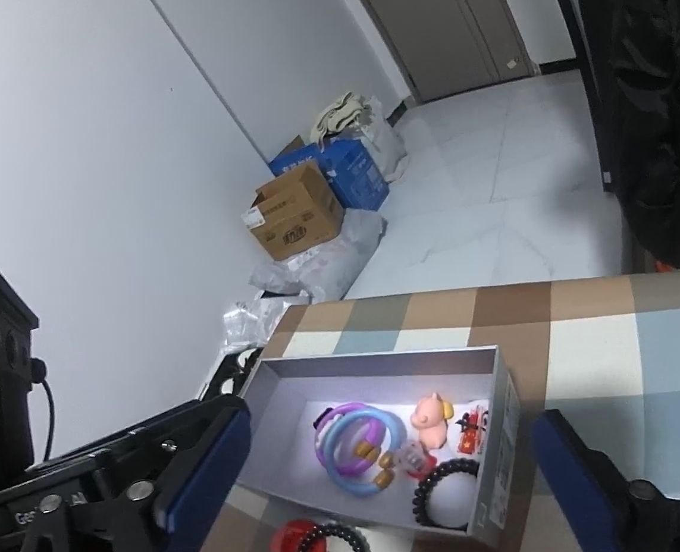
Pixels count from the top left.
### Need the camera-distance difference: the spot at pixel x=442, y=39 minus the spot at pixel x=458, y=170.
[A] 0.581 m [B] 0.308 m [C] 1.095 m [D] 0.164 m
[A]

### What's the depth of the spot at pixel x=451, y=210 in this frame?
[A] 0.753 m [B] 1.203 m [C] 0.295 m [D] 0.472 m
[B]

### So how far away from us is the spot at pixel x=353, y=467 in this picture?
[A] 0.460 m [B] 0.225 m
[B]

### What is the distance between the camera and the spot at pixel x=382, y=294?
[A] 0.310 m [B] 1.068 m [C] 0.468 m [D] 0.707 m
[B]

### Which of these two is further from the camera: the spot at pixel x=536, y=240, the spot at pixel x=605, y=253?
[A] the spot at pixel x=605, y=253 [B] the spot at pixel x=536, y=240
[B]

